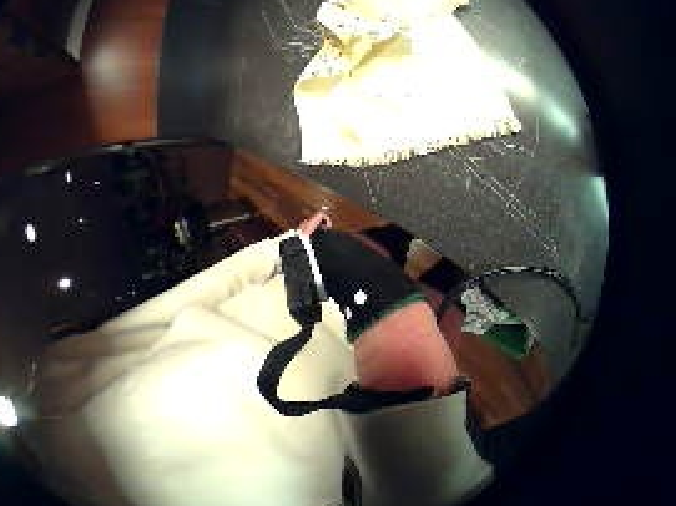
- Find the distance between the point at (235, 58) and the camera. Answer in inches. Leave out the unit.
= 13.0
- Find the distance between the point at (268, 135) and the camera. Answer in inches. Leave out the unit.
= 15.2
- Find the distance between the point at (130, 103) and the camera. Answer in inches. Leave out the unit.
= 10.6
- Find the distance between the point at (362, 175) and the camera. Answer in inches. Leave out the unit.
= 12.2
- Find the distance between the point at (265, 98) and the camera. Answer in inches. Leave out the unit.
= 13.5
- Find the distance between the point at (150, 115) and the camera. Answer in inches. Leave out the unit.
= 14.1
